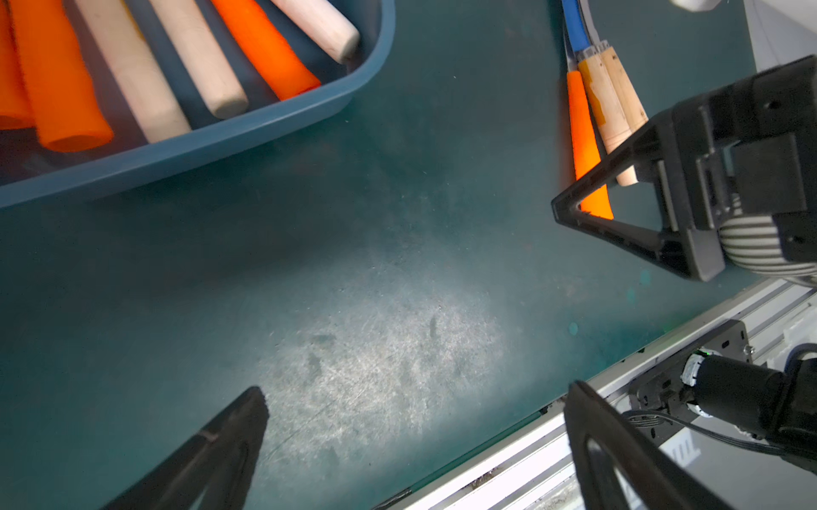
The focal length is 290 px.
Operator: Align with the storage box seen at x=221, y=137: left or right?
Robot: left
Operator: how about the storage box seen at x=221, y=137, up or down from the gripper's centerline in the gripper cam?
Robot: up
Operator: How far ahead, along the approach direction, is the storage box seen at x=221, y=137 from the gripper fingers (m)? Digits only.
Robot: 0.085
